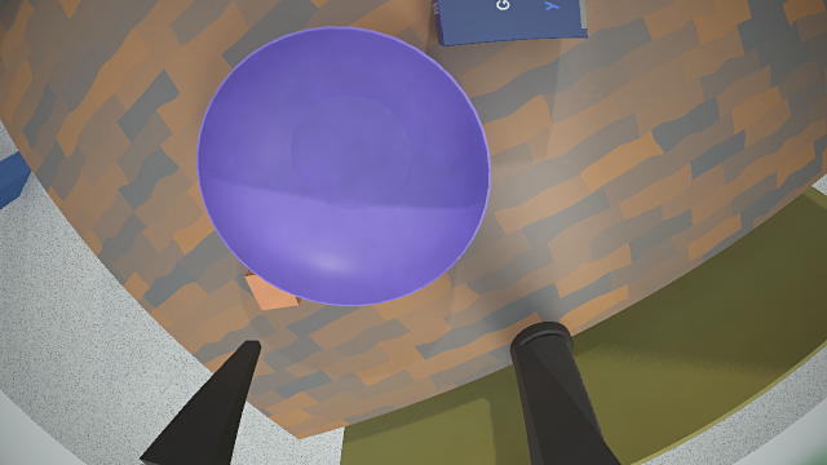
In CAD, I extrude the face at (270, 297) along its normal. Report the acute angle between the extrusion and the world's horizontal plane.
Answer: 90 deg
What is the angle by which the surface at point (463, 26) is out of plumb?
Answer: 90 deg
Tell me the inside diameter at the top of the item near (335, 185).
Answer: 10 inches
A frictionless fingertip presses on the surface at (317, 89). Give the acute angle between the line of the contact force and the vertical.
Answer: 28 deg
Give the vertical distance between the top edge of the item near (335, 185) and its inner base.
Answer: 3 inches
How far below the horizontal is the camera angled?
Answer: 61 deg
